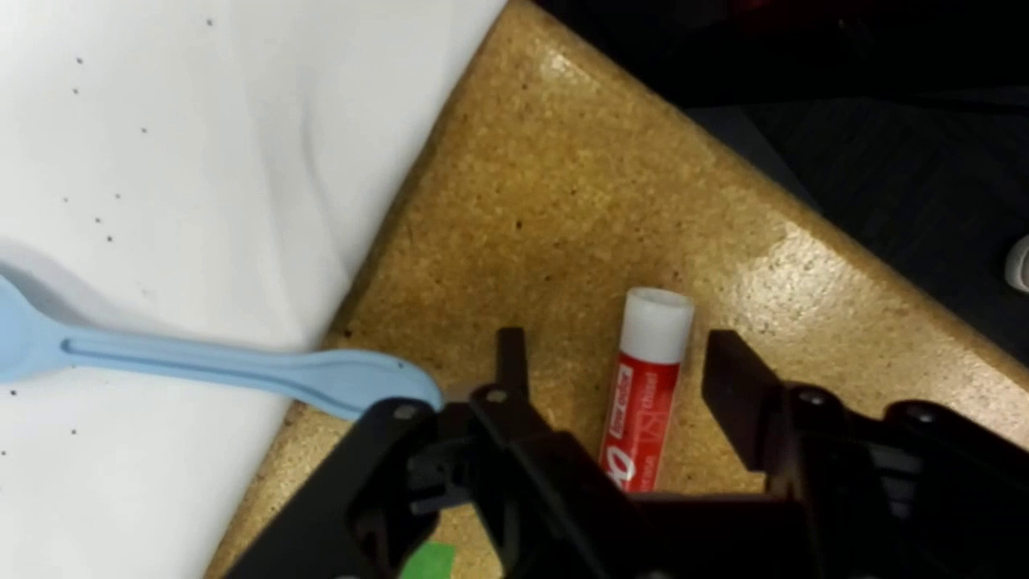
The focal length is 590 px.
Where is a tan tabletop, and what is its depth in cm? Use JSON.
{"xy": [562, 185], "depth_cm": 14.9}
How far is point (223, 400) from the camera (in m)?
0.158
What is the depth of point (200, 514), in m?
0.167
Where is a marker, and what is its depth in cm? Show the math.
Location: (650, 395)
Endpoints: (613, 385), (672, 395)
Size in the image = √((672 - 613)² + (395 - 385)²) = 60 px
True size ≈ 1.5 cm
Distance from the camera = focal length · true size / size in the image = 590 · 1.5 / 60 = 14.8 cm
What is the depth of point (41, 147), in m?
0.136
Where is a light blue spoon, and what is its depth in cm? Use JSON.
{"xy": [226, 366], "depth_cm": 14.8}
